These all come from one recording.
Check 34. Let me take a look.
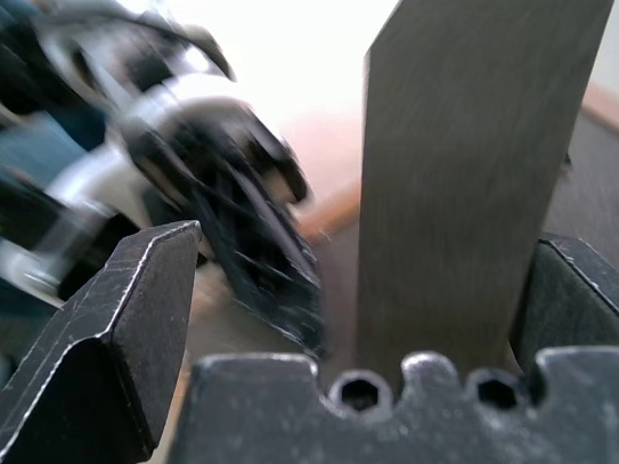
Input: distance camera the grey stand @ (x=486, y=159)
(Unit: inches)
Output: around 3.2 inches
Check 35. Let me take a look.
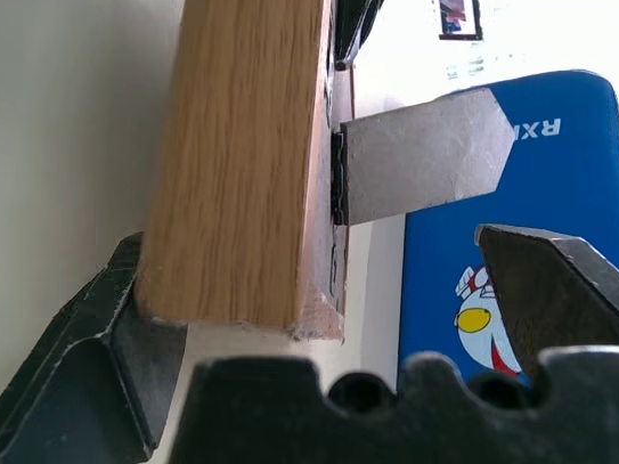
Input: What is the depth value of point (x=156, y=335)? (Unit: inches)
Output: around 2.7 inches
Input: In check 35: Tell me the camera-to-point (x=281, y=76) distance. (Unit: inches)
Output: around 2.7 inches
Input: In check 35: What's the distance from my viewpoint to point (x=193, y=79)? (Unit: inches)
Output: around 2.7 inches
